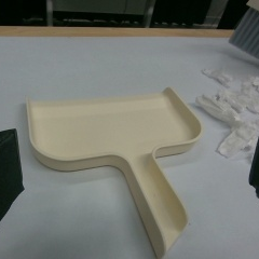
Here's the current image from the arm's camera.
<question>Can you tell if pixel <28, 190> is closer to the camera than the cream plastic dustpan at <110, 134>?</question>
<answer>Yes.</answer>
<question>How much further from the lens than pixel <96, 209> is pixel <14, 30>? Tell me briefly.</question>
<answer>About 24.1 cm.</answer>
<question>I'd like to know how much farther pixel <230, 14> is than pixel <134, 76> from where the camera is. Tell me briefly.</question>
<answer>Something like 109.8 cm.</answer>
